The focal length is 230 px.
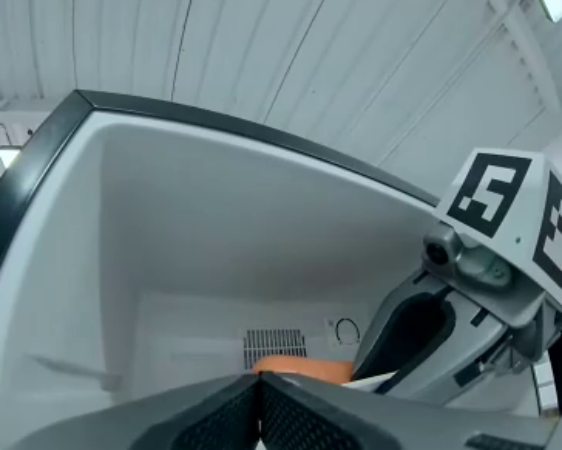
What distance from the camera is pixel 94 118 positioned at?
0.10m

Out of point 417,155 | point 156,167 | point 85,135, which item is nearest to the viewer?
point 85,135

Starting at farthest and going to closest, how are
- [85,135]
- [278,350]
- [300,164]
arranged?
1. [278,350]
2. [300,164]
3. [85,135]

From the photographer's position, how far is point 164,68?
136.6 cm

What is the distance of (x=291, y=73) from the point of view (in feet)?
5.17

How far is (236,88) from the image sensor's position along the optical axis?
1.61 meters

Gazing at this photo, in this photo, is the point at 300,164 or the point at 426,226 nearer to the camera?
the point at 300,164

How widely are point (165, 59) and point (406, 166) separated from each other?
2433 millimetres

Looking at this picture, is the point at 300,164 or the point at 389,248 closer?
the point at 300,164

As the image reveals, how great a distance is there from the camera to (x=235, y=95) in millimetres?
1640

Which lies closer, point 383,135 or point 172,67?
point 172,67

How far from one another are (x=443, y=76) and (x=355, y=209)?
7.608 ft

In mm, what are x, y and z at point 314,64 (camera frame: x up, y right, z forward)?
(1147, 251, 1542)

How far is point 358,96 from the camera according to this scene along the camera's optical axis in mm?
1781

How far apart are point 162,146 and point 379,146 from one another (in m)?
2.44

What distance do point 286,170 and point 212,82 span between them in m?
1.77

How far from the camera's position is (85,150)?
8.6cm

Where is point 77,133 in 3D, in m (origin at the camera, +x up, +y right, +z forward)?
(0.047, -0.094, 0.086)

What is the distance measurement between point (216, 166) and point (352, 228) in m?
0.12

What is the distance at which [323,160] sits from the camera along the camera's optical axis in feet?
0.51

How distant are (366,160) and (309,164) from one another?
95.45 inches

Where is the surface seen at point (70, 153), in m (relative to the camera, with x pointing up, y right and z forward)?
(0.035, -0.090, 0.078)

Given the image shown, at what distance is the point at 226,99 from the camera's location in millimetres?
1652
